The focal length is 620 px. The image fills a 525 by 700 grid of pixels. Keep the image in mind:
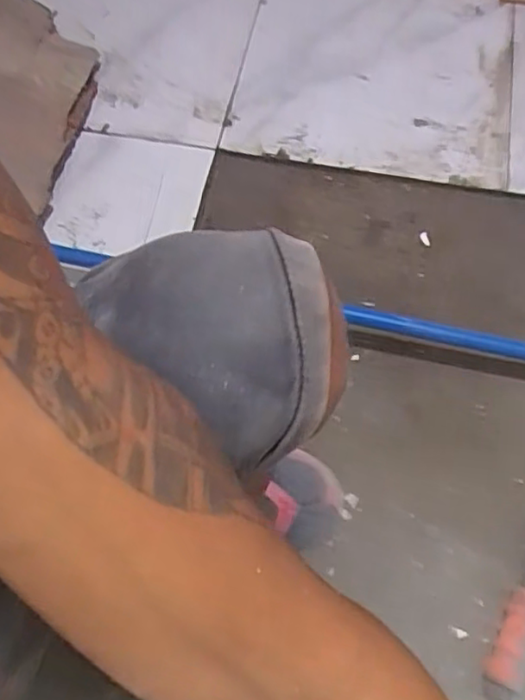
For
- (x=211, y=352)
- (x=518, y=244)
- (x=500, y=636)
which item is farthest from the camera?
(x=518, y=244)

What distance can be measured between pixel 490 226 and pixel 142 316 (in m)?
0.650

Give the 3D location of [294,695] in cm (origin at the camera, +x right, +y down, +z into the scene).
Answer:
(1.2, 11.3, 21.7)

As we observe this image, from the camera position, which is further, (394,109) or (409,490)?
(394,109)

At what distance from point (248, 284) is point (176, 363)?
45mm

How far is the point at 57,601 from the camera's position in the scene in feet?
0.634

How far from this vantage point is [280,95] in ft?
2.817

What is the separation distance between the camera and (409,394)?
71.5cm

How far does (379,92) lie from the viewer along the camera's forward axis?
84.5 cm

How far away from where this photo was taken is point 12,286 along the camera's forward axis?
0.186 metres

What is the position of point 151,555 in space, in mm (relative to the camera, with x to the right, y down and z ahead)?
(-32, 60, 194)

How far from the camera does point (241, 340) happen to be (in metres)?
0.244

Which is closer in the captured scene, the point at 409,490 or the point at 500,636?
the point at 500,636

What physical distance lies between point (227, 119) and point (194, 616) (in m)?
0.758

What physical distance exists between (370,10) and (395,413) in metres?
0.658

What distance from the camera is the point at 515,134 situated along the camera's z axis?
81.9 centimetres

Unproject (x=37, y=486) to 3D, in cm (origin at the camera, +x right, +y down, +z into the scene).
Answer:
(-6.2, 3.7, 18.4)

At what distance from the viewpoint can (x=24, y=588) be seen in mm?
192

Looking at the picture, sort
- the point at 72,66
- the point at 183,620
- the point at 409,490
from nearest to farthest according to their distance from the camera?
the point at 183,620 → the point at 409,490 → the point at 72,66

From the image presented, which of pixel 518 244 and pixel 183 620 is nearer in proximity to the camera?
pixel 183 620

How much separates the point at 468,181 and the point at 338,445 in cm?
39.6

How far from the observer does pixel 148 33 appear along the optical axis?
0.983 m

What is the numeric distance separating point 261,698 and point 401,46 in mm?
915
